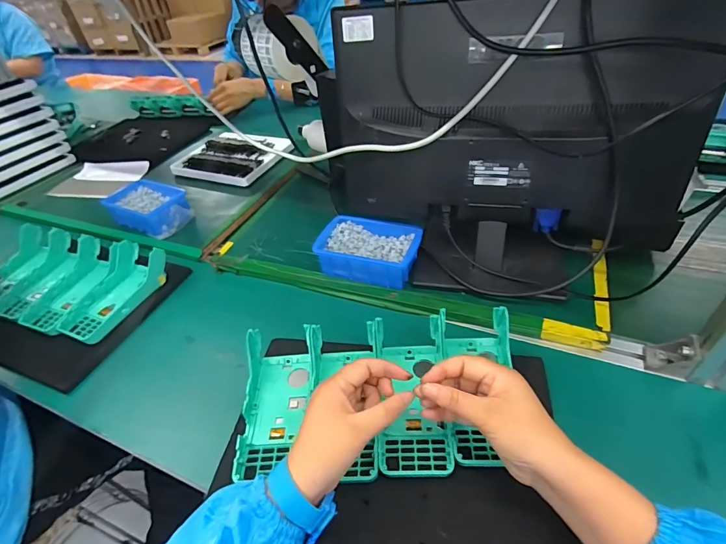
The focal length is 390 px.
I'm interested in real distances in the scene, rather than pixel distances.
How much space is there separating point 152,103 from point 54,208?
46.7 cm

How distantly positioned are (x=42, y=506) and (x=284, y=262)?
0.50m

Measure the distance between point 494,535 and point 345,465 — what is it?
0.16 meters

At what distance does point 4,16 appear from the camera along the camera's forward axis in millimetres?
1817

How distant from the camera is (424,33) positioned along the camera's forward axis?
468mm

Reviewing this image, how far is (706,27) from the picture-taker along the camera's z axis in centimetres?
39.7

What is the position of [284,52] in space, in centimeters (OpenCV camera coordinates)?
(-12.1, -33.7, 60.6)

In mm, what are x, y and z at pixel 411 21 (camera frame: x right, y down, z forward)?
(57, -296, 465)

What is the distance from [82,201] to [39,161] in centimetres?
13.9

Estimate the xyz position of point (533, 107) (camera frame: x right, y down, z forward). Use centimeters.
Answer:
(20.3, -19.5, 46.7)

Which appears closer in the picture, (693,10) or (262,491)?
(262,491)

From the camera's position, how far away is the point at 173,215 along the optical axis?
2.424 feet

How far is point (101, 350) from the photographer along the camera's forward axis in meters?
0.56

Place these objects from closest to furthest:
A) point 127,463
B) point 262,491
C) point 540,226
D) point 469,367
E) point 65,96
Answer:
point 262,491 → point 469,367 → point 540,226 → point 127,463 → point 65,96

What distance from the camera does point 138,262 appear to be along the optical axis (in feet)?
2.22

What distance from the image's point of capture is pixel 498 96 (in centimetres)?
47.5

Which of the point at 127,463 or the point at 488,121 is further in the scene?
the point at 127,463

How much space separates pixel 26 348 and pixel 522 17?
0.79 meters

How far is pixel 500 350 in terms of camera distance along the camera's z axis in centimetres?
47.4

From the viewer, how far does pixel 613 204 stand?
0.47m

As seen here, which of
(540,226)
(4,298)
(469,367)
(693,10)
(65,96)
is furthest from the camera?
(65,96)

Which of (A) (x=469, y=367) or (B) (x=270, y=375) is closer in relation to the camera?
(A) (x=469, y=367)

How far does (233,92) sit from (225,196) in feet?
1.66
